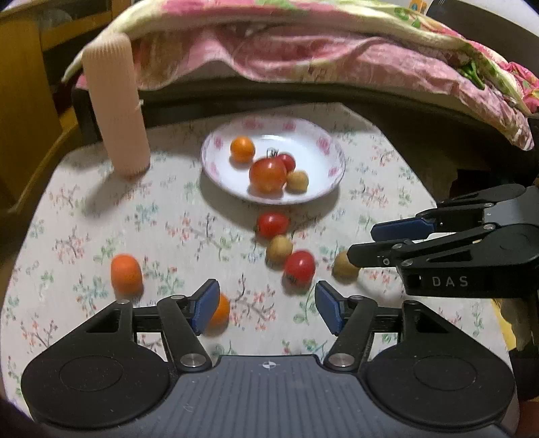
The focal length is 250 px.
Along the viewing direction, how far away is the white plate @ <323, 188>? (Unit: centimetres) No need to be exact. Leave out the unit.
28
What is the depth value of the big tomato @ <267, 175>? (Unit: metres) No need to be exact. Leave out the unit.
0.27
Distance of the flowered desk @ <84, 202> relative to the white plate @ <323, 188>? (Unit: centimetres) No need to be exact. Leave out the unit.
31
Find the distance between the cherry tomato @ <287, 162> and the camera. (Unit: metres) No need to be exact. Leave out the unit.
0.30
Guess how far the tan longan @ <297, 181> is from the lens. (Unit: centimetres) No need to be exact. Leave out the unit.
29
